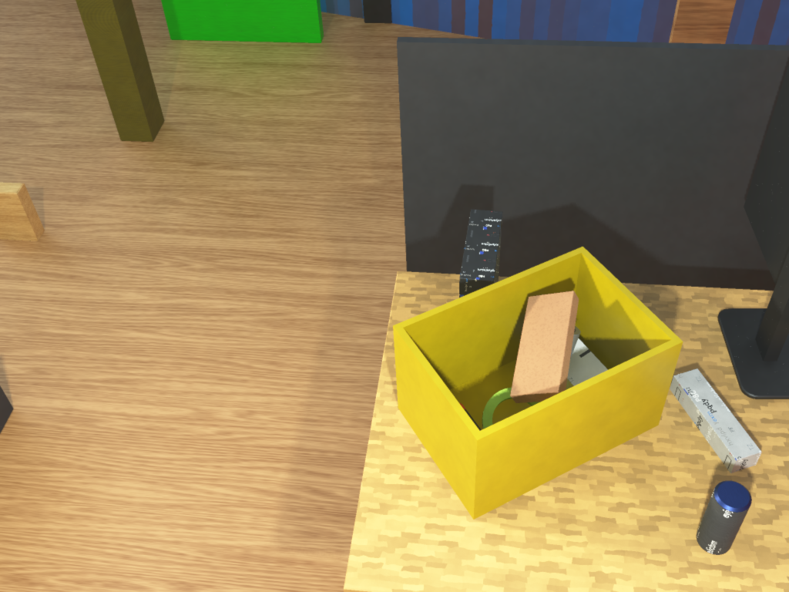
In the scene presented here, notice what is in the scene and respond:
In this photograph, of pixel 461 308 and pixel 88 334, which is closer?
pixel 461 308

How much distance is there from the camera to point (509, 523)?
1384 millimetres

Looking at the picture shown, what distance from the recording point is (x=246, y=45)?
4.364m

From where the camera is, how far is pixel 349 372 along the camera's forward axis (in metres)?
2.815

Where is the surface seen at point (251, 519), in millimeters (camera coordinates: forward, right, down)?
(2448, -408, 636)

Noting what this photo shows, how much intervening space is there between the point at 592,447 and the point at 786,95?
722mm

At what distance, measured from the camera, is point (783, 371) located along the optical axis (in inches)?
61.66

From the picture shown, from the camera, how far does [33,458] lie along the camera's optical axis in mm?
2628

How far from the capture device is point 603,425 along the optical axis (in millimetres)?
1402

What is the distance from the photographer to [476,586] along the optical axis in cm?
131.1

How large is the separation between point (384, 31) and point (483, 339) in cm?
322.1

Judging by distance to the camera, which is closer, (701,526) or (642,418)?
(701,526)

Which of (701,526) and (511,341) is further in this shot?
(511,341)

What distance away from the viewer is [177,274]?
125.27 inches

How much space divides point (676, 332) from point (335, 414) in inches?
51.41

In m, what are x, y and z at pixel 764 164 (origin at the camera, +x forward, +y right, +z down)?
(1.638, 0.707, -0.251)

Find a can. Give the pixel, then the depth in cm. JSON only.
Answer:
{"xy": [723, 517], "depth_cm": 125.6}

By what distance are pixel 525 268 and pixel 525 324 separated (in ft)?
2.052
